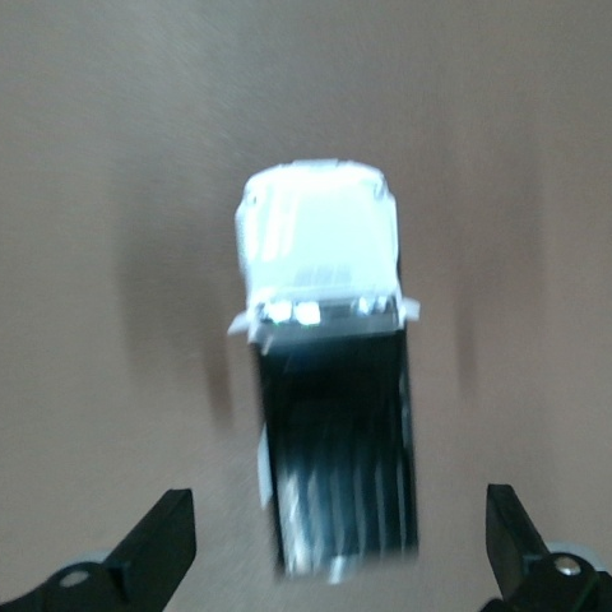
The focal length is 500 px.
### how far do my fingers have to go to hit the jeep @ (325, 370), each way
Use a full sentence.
Measured from the fingertips in the gripper frame, the jeep @ (325, 370) lies 0.4 centimetres left, 4.7 centimetres up and 1.9 centimetres back.

